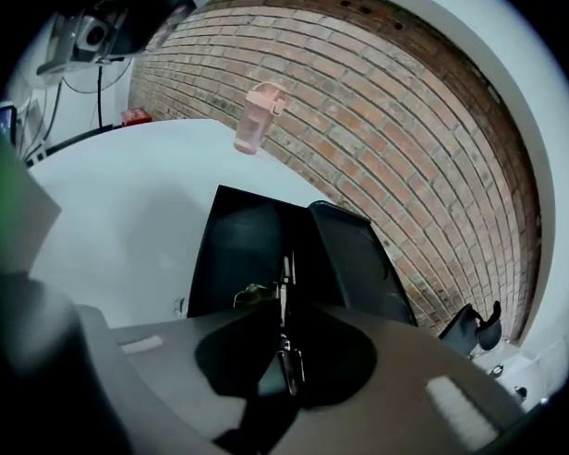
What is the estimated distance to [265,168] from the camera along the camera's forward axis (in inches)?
14.03

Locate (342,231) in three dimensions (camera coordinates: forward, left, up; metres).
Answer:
(0.187, -0.081, -0.005)

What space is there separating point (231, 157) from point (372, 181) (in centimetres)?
44.5

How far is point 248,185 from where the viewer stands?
0.281m

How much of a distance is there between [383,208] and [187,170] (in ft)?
1.923

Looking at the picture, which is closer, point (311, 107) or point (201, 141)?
point (201, 141)

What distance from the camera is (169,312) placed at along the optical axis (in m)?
0.100

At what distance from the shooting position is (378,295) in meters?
0.139

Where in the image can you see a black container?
(242,245)

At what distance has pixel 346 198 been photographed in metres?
0.491

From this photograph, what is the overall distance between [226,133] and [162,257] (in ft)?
1.425

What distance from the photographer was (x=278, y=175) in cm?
36.1

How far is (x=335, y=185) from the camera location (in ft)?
1.597

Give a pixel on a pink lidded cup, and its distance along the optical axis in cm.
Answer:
(257, 118), 28.6 cm

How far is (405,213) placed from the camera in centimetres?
40.8

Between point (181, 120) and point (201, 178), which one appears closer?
point (201, 178)

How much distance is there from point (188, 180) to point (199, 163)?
0.204ft

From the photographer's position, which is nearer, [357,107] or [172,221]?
[172,221]

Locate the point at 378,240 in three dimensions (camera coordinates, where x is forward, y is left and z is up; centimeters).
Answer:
(21.7, -16.5, -2.2)
